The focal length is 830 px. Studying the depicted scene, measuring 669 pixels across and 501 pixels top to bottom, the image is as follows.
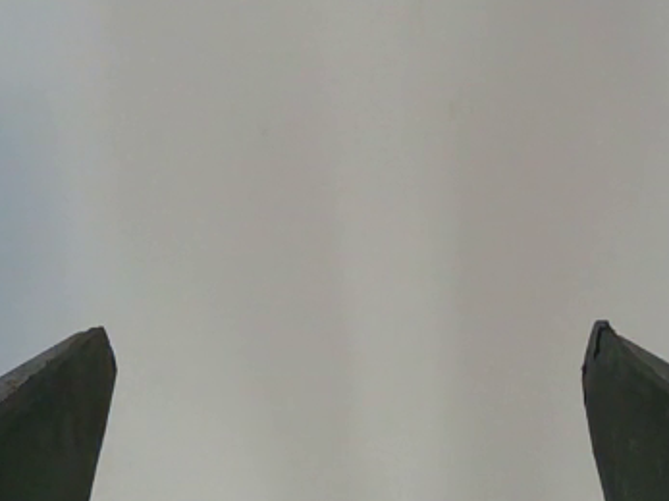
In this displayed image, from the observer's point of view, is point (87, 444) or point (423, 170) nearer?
point (87, 444)

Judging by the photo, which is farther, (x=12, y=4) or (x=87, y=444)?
(x=12, y=4)

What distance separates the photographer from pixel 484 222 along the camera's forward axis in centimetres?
46.3

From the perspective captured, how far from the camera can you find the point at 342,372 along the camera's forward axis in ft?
1.518

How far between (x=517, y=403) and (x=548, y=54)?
196 mm

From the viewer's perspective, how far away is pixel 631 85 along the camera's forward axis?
463 mm

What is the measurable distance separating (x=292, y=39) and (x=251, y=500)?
25.9 cm

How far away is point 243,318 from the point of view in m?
0.466

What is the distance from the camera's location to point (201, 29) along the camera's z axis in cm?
47.4

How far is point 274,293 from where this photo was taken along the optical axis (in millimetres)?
466

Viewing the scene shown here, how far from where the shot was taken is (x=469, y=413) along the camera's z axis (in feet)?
1.505

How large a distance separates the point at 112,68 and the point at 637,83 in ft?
0.973

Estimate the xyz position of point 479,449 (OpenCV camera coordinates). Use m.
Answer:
(0.080, 0.110, 0.458)

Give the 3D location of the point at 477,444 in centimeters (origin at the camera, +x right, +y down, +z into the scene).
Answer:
(7.9, 10.7, 45.8)

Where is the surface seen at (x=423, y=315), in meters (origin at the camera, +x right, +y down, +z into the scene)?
(0.050, 0.036, 0.462)

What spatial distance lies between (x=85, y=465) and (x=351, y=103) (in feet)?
1.178

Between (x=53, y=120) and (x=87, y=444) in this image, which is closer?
(x=87, y=444)

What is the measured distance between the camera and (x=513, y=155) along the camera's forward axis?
18.26 inches

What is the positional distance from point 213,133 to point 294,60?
6.2 cm

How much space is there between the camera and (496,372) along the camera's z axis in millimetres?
459

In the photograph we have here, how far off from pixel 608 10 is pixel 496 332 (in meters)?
0.193
